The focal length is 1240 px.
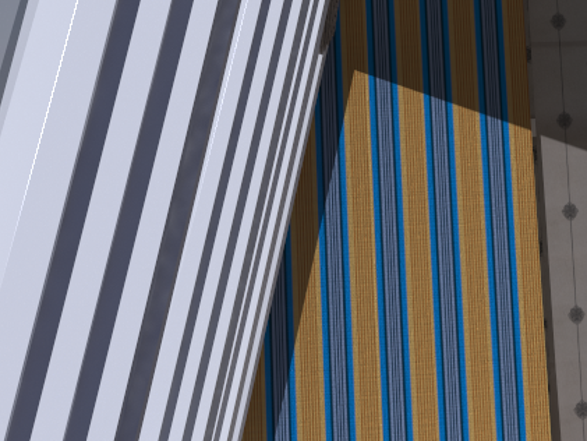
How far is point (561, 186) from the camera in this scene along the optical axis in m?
5.68

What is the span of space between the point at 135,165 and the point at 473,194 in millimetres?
4634

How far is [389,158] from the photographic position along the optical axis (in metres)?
5.66

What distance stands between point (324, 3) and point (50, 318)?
3.20m

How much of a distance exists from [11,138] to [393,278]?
2616mm

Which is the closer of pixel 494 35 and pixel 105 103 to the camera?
pixel 105 103

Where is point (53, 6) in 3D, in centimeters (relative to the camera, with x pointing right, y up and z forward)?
(-65, 58, 340)

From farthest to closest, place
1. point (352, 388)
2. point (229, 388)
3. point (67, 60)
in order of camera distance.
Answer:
1. point (352, 388)
2. point (229, 388)
3. point (67, 60)

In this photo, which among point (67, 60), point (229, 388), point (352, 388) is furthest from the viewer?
point (352, 388)

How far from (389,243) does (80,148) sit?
15.0ft

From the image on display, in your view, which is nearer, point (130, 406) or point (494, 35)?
point (130, 406)

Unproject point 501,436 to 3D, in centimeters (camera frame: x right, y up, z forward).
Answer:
(94, -97, 560)

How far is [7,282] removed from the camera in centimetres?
110

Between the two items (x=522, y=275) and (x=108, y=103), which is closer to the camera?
(x=108, y=103)

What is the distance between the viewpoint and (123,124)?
43.8 inches

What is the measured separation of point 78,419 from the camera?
1112 mm

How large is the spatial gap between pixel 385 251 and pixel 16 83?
2.62m

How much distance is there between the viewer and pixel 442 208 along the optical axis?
5650mm

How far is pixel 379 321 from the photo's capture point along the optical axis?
5.63m

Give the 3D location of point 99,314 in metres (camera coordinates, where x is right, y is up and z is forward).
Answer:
(-0.17, -0.08, 1.12)

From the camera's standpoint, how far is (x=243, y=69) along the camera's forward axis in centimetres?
262

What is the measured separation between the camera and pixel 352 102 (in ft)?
18.6

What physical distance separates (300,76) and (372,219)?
1.61 m
